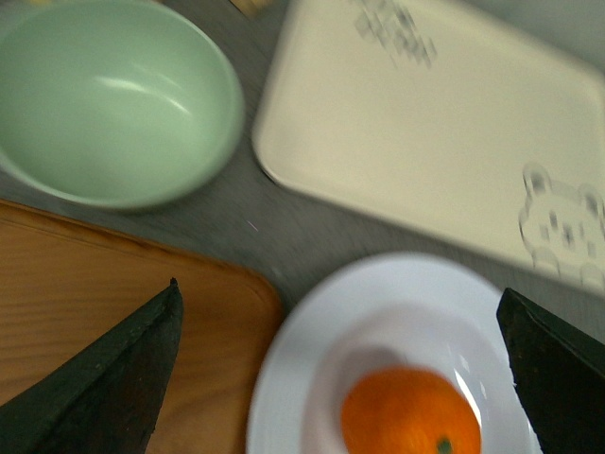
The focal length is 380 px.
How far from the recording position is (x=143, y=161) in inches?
9.72

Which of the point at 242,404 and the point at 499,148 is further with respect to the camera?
the point at 499,148

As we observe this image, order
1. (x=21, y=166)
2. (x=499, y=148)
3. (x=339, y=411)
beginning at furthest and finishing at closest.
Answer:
(x=499, y=148), (x=339, y=411), (x=21, y=166)

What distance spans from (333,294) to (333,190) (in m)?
0.087

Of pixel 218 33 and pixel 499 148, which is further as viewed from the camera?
pixel 499 148

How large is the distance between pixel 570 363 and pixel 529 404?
19 millimetres

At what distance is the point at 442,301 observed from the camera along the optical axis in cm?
26.5

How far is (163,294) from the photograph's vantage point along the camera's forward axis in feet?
0.307

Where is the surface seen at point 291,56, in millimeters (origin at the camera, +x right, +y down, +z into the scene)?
(-9, -149, 318)

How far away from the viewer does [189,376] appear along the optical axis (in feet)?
0.708

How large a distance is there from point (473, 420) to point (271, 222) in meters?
0.171

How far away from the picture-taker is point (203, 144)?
0.243 m

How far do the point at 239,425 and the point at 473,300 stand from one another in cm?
17.8

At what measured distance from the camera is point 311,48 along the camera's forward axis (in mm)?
330

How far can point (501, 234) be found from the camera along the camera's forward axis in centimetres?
33.4

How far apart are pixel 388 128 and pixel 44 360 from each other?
29.6 cm

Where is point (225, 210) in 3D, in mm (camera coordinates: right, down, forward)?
(-53, -15, 263)

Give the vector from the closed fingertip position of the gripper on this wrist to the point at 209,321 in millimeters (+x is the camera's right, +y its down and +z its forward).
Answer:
(-66, 35, 126)

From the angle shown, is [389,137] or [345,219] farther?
[389,137]

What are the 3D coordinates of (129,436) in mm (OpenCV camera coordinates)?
(-36, 42, 77)

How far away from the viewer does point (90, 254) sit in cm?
21.8

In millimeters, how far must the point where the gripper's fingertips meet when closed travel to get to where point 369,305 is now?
151

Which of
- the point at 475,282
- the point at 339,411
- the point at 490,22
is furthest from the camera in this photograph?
the point at 490,22

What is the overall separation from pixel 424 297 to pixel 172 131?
8.16 inches

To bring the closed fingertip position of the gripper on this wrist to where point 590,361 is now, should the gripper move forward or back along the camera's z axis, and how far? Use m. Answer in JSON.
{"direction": "back", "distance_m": 0.029}

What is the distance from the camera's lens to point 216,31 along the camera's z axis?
30.2cm

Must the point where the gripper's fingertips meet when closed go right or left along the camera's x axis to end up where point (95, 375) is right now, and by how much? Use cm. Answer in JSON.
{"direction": "left", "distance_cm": 4.7}
